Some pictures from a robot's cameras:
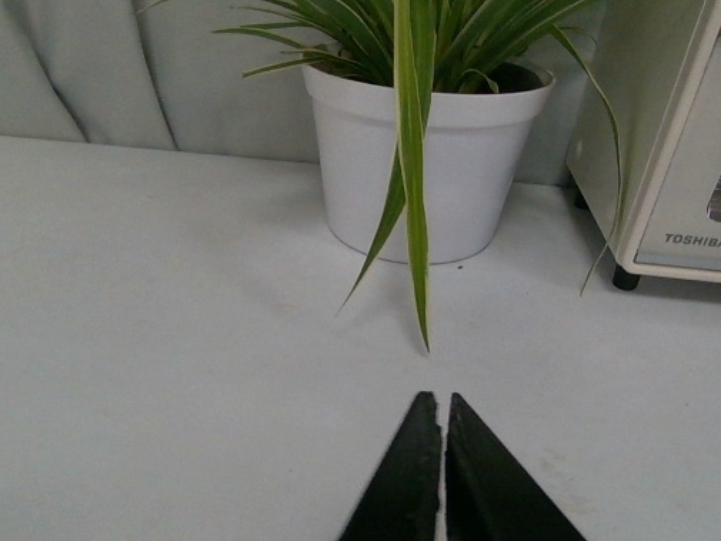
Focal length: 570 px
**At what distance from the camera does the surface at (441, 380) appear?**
320 millimetres.

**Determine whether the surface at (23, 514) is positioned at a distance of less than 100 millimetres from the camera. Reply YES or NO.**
NO.

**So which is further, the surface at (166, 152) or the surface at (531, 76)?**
The surface at (166, 152).

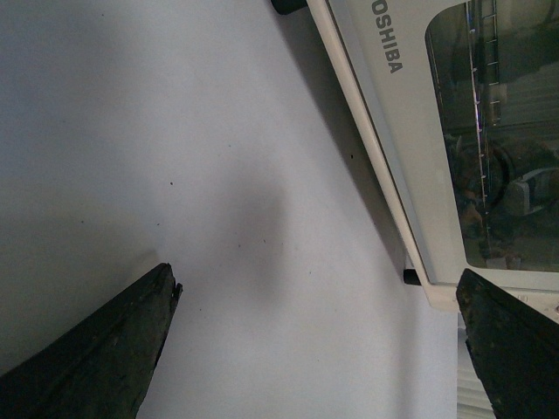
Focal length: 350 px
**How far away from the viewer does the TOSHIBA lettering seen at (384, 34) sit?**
157 millimetres.

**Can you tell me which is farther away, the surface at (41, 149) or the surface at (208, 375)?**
The surface at (208, 375).

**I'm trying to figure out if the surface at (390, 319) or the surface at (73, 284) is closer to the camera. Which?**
The surface at (73, 284).

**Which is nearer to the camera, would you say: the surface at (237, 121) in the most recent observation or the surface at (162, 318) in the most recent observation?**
The surface at (162, 318) in the most recent observation.

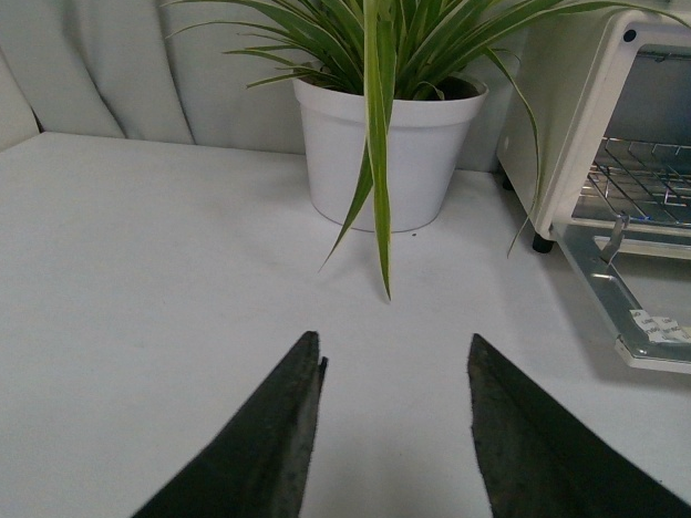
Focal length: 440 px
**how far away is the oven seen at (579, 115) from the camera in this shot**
329 millimetres.

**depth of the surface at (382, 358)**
295 millimetres.

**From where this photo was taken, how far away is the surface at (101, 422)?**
242 millimetres.

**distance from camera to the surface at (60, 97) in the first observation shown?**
607 millimetres.

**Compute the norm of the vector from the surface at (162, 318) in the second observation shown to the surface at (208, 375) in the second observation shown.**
45 millimetres.

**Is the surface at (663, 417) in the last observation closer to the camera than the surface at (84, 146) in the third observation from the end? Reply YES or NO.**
YES.

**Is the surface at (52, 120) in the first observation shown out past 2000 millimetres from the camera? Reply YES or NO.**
NO.

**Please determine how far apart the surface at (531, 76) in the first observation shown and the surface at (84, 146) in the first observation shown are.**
473 millimetres.

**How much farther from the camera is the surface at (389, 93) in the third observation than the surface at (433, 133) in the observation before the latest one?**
107 millimetres.

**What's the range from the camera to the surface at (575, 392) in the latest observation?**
278 millimetres.

